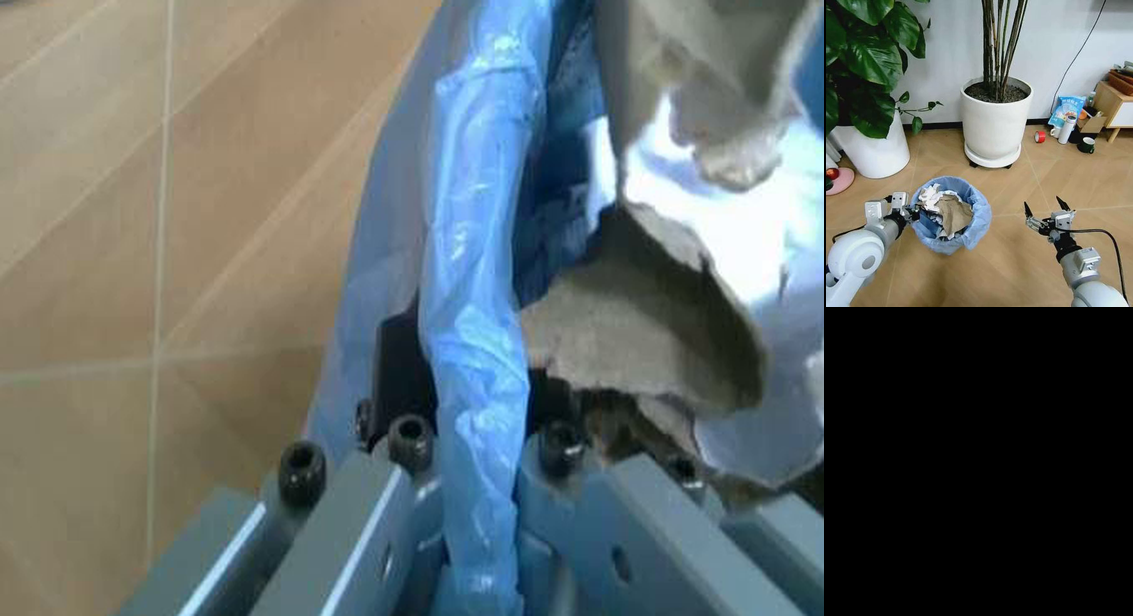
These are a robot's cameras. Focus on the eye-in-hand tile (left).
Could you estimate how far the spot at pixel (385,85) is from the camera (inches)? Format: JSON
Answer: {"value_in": 24}
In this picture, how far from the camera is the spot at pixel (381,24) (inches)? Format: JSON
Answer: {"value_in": 25}
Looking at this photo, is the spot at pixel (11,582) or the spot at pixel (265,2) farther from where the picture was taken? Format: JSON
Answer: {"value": "spot at pixel (265,2)"}
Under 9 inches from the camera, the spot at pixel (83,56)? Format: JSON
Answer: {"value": false}
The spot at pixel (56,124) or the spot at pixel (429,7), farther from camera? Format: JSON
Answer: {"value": "spot at pixel (429,7)"}
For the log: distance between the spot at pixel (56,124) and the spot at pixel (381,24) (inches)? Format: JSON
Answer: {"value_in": 14}
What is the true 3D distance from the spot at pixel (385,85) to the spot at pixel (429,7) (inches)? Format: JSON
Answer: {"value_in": 5}
